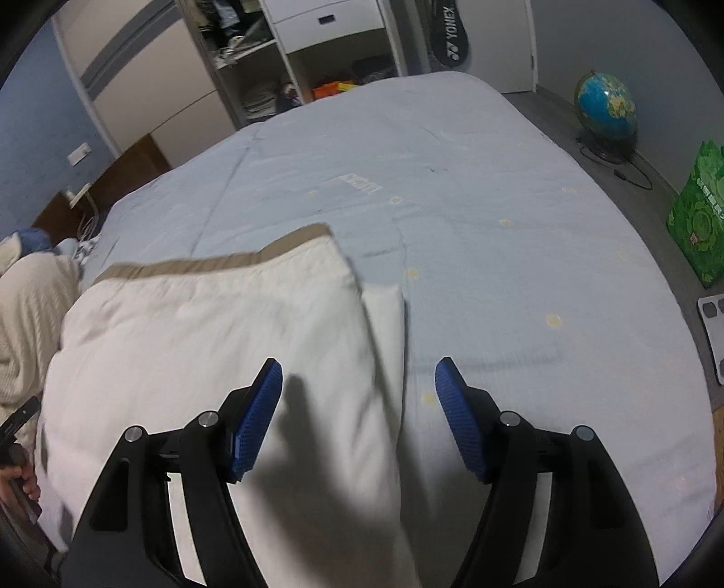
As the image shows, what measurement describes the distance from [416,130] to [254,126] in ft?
1.92

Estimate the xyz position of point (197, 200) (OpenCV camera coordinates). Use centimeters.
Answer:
(-35.8, -20.3, 50.7)

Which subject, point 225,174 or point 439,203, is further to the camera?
point 225,174

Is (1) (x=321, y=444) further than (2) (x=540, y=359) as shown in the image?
No

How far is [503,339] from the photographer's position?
0.18 metres

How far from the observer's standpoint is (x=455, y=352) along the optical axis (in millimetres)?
186

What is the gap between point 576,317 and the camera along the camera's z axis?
0.558 ft

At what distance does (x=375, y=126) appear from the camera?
0.45 m

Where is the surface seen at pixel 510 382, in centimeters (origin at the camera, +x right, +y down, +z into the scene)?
(10.0, 6.0, 16.2)

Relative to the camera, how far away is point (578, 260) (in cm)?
19.6

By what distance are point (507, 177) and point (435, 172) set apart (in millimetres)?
91

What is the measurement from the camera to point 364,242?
274 millimetres

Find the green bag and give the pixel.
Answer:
[699, 216]

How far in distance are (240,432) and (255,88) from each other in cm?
187.9

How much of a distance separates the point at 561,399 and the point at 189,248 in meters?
0.50

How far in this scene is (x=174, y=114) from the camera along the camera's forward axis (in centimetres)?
103.3

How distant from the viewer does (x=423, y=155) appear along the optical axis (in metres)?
0.35

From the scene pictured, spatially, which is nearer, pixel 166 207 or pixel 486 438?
pixel 486 438

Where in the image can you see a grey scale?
[712,330]
